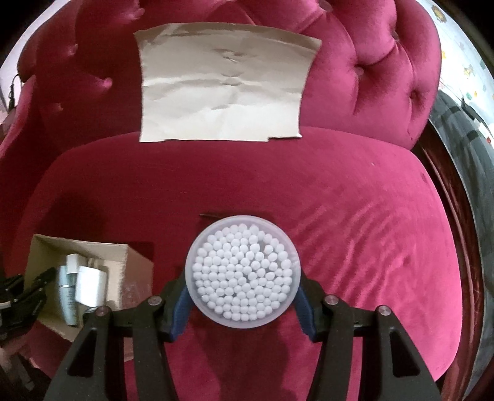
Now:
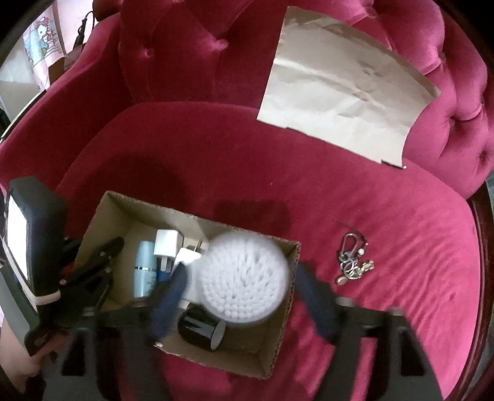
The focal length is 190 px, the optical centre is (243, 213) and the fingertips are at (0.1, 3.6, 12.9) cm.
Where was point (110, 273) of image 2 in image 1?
[42, 291]
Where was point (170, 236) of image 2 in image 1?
[73, 258]
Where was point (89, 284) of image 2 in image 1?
[27, 300]
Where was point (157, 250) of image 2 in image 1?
[68, 270]
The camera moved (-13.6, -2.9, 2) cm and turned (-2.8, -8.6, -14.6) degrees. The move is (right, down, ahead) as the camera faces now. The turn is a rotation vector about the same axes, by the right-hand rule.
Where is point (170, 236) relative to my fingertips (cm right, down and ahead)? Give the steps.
Same point in image 1: (73, 258)
Lens distortion: too large to triangulate
Depth ≈ 19.6 cm
Right of the camera ≈ -7.9 cm
Down from the camera ≈ 2.4 cm
From the fingertips = (right, down, depth) - fingertips = (-7.9, 2.4, 19.6) - (0.1, 3.6, 12.9) = (-8.0, -1.2, 6.7) cm
Between the fingers? no
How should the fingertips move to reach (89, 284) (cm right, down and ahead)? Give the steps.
Same point in image 1: (27, 300)
Lens distortion: noticeable, but triangulation still works here
Corrected for the turn = (27, 300) rotated by (2.8, 8.6, 14.6) degrees = (74, 233)
Shift in y = 233 - 284 = -51 px
Pixels from centre = 233 - 213 = 20 px
Depth = (focal length × move down - pixels from centre × move ahead) / shift = (190 × (-2.9) - 20 × 2) / (-51) = (-551 - 40) / (-51) = -591 / (-51) = 11.6 cm
Right of the camera ≈ -13.4 cm
Down from the camera ≈ 6.2 cm
From the fingertips = (right, down, depth) - fingertips = (-13.4, 6.2, 11.6) - (0.1, 3.6, 12.9) = (-13.5, 2.6, -1.3) cm
Between the fingers? no
